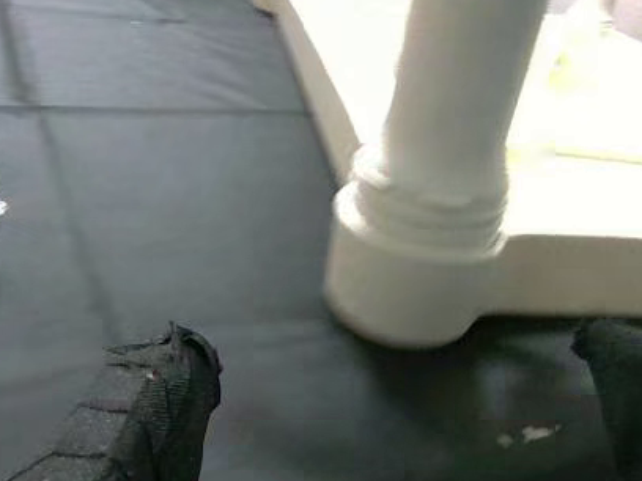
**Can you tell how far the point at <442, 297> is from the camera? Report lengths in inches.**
7 inches

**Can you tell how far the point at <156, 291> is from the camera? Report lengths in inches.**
8 inches

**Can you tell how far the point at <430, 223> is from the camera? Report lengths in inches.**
7 inches

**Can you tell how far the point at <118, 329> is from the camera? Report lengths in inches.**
8 inches

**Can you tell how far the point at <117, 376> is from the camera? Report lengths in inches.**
3 inches

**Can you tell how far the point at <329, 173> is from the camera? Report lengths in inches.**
13 inches

